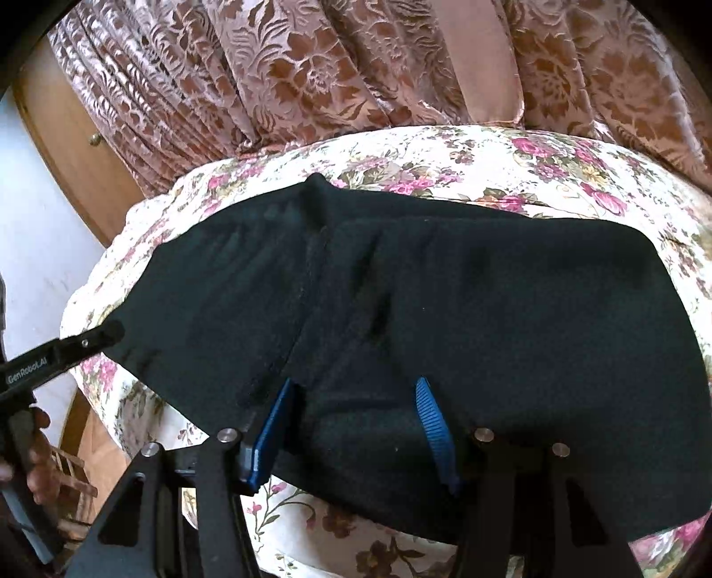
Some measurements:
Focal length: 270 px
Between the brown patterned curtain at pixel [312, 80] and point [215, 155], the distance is 0.359 m.
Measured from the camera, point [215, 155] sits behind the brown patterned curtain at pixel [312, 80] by 0.207 m.
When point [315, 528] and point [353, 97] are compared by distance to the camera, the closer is point [315, 528].
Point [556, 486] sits 0.046 m from the camera.
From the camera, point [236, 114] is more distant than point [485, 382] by 0.346 m.
